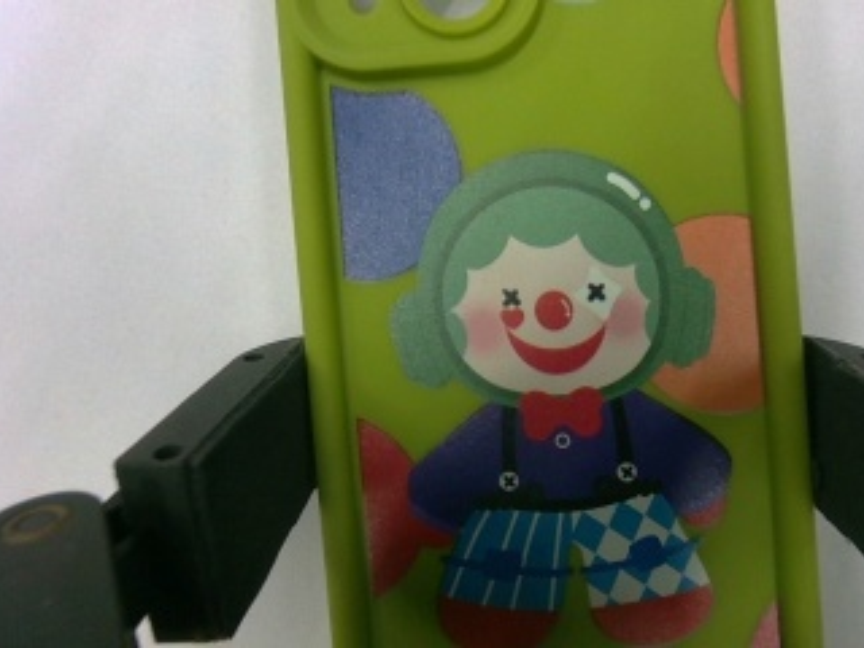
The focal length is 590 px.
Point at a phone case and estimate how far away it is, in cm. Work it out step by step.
Location: (541, 206)
Edge pixels: (306, 339), (794, 305)
Size in the image = √((794 − 306)² + (339 − 305)²) = 489 px
Physical size ≈ 6.9 cm
Depth = focal length × physical size / size in the image = 590 × 6.9 / 489 = 8.3 cm
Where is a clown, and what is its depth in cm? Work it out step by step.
Location: (573, 479)
Edge pixels: (538, 152), (578, 574)
Size in the image = √((578 − 538)² + (574 − 152)²) = 424 px
Physical size ≈ 6.1 cm
Depth = focal length × physical size / size in the image = 590 × 6.1 / 424 = 8.5 cm
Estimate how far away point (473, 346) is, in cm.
8.4
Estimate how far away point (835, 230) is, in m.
0.105
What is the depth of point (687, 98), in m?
0.082
